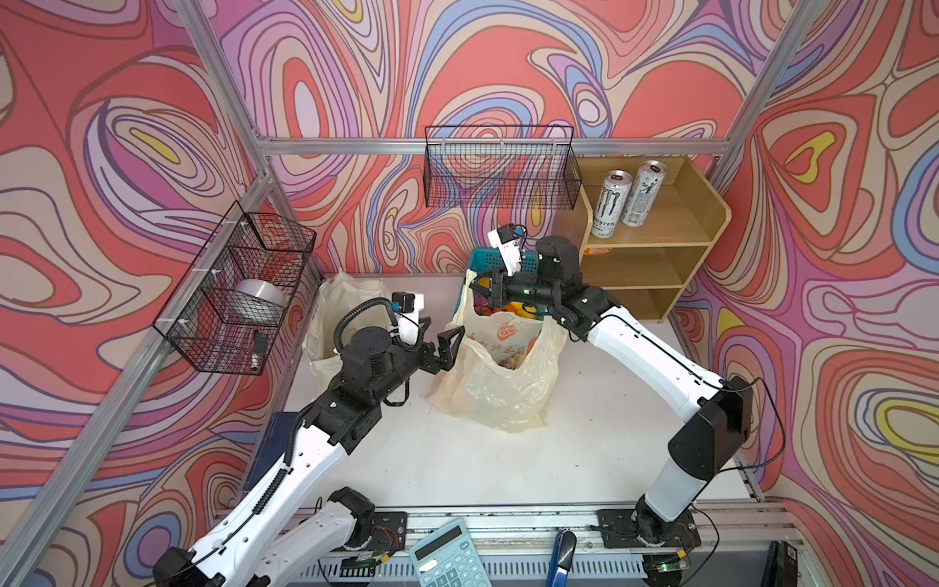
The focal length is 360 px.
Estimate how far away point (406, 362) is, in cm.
59.0
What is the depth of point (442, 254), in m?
1.219
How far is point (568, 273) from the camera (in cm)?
58.0
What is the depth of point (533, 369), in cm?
80.9
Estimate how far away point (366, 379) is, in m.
0.510
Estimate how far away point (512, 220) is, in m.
1.138
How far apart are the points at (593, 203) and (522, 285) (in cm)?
33.3
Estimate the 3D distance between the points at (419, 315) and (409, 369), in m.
0.091
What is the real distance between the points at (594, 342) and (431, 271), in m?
0.805
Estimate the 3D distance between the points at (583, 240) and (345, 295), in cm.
61.9
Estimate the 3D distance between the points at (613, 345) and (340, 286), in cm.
66.2
